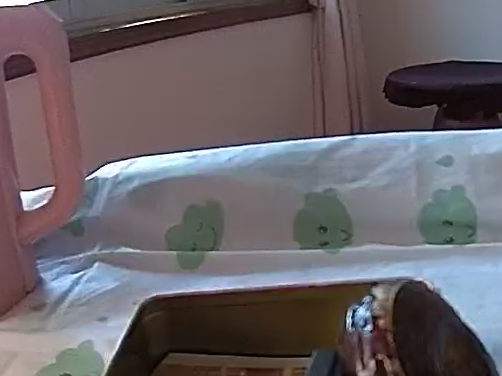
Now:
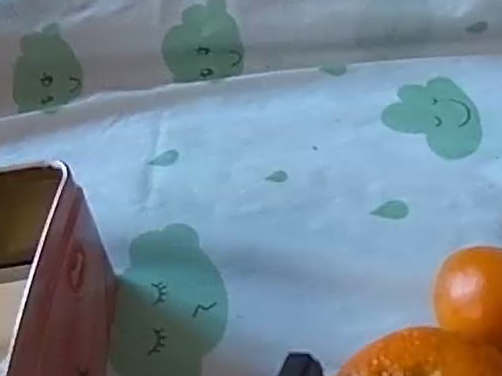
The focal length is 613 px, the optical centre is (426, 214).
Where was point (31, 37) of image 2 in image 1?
[312, 195]
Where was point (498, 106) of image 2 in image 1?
out of view
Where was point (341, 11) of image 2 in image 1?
out of view
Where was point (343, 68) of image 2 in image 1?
out of view
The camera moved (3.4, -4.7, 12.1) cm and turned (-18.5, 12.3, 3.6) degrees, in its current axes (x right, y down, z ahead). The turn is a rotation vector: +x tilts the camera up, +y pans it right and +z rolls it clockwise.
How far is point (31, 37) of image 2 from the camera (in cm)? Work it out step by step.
In image 1: (312, 195)
Lens distortion: too large to triangulate
Depth ≈ 27.2 cm
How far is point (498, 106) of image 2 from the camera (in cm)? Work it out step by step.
In image 1: out of view, so can't triangulate
Depth ≈ 28.6 cm
